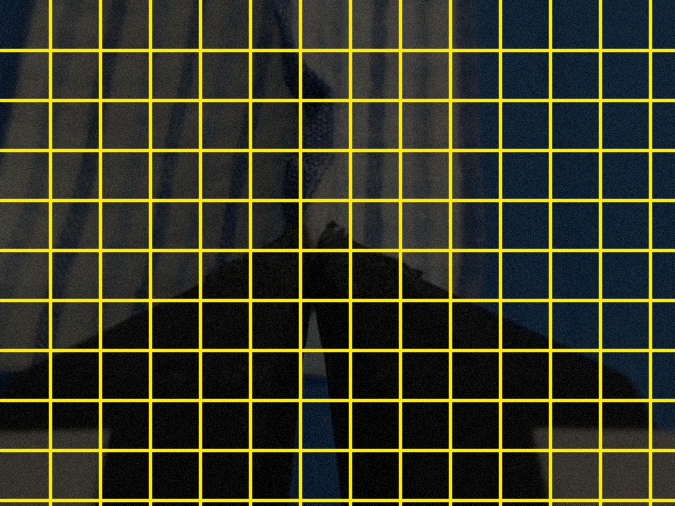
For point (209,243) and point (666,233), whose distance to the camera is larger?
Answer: I think point (666,233).
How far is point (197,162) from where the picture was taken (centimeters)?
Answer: Maybe 26.2 centimeters.
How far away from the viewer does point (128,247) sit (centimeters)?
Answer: It's 25.5 centimeters away.
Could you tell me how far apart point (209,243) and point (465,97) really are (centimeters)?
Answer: Straight line: 9.9 centimeters.
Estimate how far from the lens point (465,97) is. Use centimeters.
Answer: Roughly 29.5 centimeters.
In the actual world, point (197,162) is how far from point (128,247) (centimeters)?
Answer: 3.1 centimeters or so.
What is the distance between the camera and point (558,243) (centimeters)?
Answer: I'd say 28.3 centimeters.
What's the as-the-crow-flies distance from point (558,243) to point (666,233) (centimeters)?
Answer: About 3.5 centimeters, straight-line.
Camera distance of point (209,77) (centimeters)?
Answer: Point (209,77) sits about 27.3 centimeters away.
